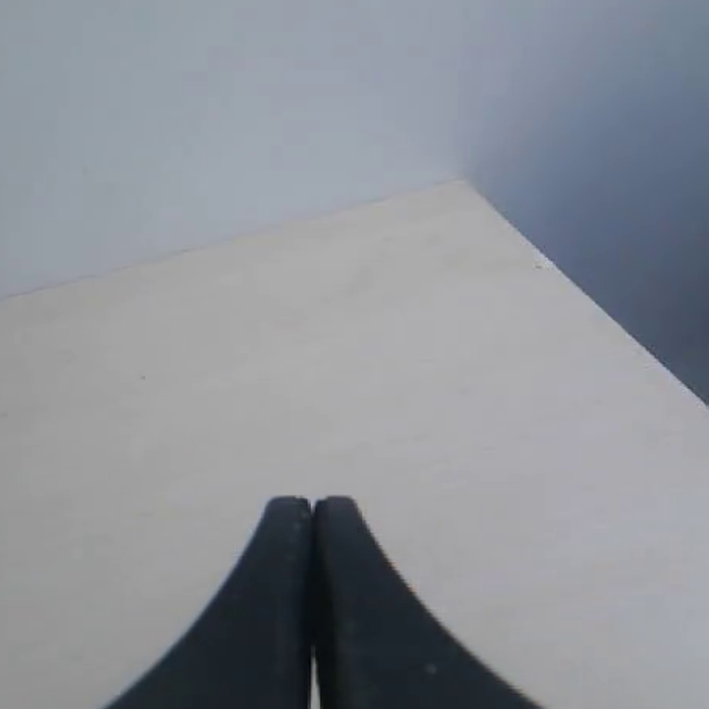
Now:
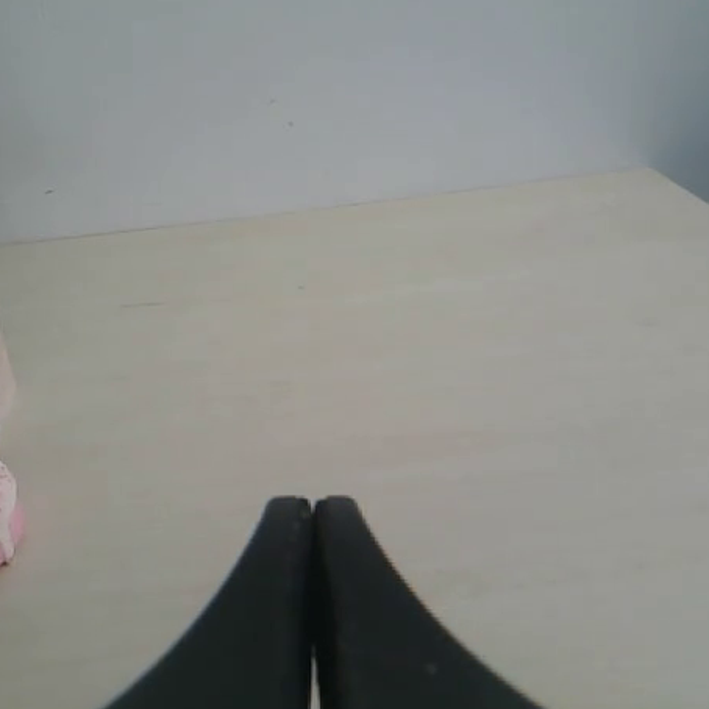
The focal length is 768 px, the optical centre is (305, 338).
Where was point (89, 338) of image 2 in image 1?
out of view
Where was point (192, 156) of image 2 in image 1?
[8, 232]
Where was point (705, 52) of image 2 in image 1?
[502, 73]
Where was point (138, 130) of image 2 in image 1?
out of view
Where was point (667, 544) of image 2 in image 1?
[486, 656]
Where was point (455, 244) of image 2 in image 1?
[289, 301]
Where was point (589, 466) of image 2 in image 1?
[421, 575]
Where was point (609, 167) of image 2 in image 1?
[426, 184]
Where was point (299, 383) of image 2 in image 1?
[155, 509]
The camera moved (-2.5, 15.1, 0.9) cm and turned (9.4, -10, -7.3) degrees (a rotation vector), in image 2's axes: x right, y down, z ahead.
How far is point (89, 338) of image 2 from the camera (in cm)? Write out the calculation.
In image 1: out of view, so can't triangulate
Depth by eye ≈ 52.4 cm
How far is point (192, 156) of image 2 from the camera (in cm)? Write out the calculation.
In image 1: (8, 232)
Lens distortion: small
Without the rotation = (8, 232) rotated by (-9.4, 10, 7.3) degrees = (163, 334)
Shift in y = 334 − 156 = 178 px
Pixels from centre = 334 − 338 = -4 px
Depth = (focal length × move down − pixels from centre × move ahead) ÷ shift = (768 × 15.1 − (-4) × 0.9) ÷ 178 = (11596.8 − (-3.6)) ÷ 178 = 11600.4 ÷ 178 = 65.2 cm
